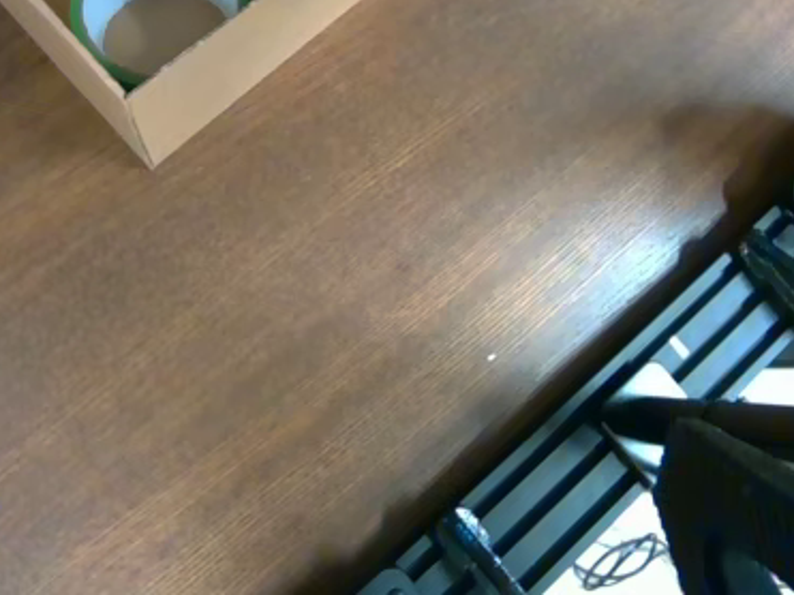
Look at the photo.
Operator: tool tip to the box located at (264, 39), distance please
In cm, please.
Robot: Around 28.0 cm, I'd say.
